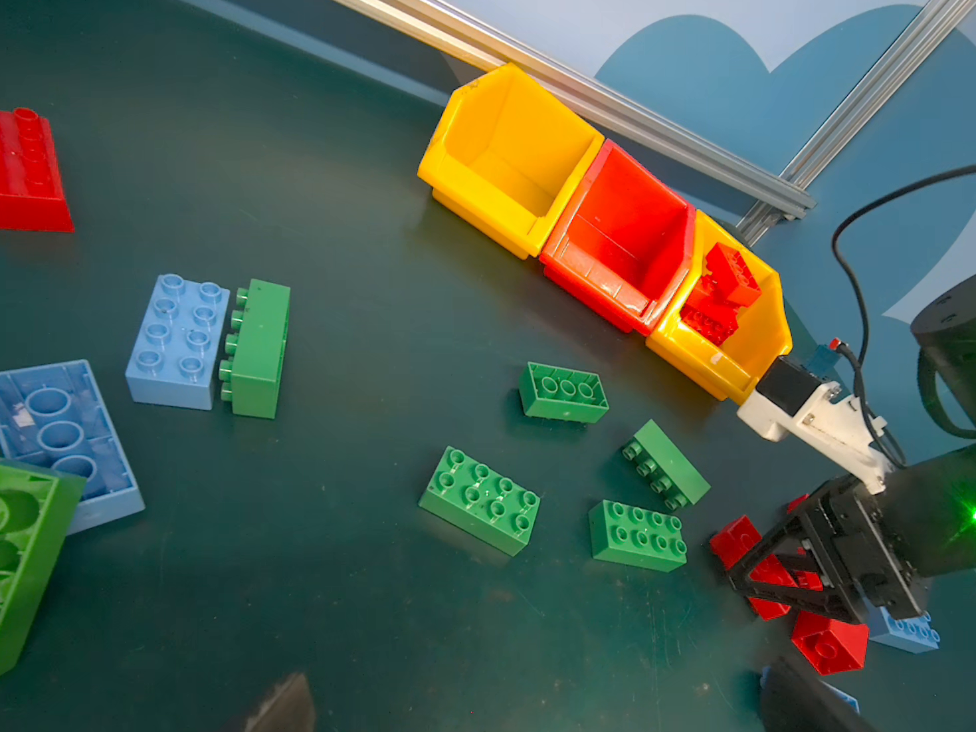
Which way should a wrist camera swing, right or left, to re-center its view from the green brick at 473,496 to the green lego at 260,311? Left
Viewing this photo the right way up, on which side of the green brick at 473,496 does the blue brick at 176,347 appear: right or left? Left
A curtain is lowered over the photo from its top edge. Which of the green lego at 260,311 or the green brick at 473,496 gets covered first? The green lego
